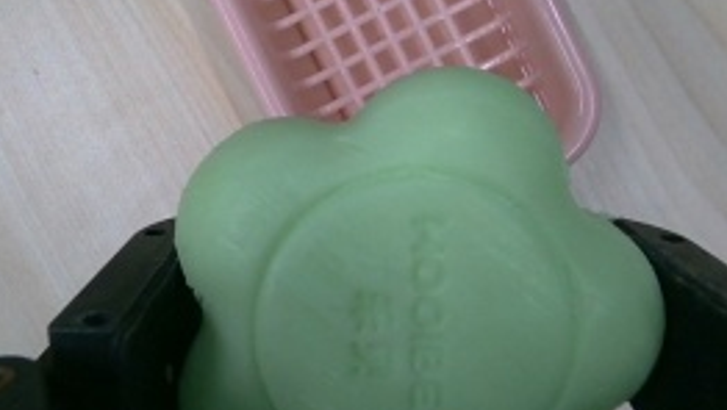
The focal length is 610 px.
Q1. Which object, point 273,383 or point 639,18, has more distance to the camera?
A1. point 639,18

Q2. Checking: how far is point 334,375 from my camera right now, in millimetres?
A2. 70

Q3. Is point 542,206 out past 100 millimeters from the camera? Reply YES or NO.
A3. NO

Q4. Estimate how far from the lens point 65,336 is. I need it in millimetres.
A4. 64

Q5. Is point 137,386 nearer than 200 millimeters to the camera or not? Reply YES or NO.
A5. YES

